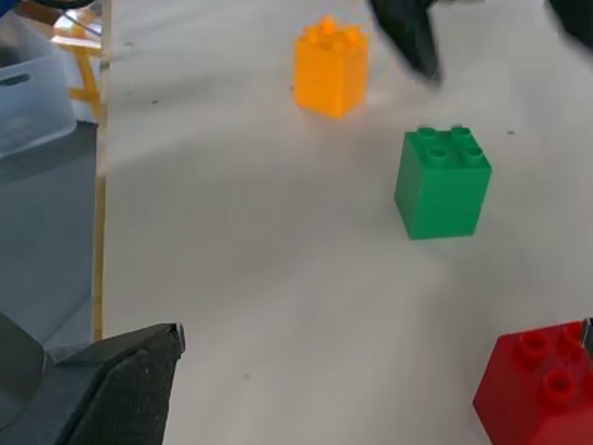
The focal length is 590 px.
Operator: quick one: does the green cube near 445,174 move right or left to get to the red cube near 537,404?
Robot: Right.
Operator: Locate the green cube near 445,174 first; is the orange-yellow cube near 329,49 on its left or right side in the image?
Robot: Left.
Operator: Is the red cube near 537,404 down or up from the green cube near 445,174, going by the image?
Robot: Down.
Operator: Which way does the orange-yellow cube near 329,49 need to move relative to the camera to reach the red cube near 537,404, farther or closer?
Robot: Closer.
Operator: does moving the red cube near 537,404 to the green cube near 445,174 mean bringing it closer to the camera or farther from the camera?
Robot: Farther.
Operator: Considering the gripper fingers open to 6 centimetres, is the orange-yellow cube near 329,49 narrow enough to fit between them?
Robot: Yes.
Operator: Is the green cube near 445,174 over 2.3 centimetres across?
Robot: Yes.
